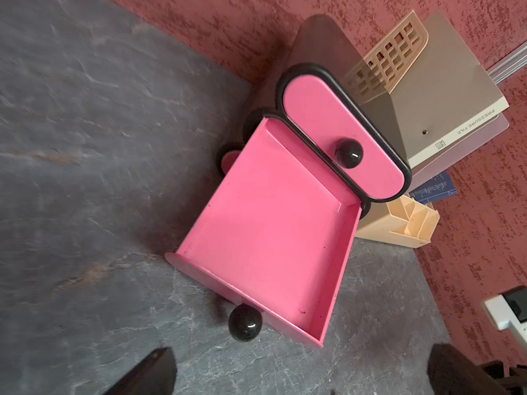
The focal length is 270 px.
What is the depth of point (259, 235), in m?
0.29
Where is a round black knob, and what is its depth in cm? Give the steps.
Pixel: (246, 320)
Edge pixels: (229, 316), (259, 331)
Span in the image = √((259 − 229)² + (331 − 316)²) = 34 px
Real span ≈ 3.0 cm
Depth = focal length × real span ÷ span in the image = 270 × 3.0 ÷ 34 = 23.8 cm
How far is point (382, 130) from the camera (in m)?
0.30
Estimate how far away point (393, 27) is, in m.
0.53
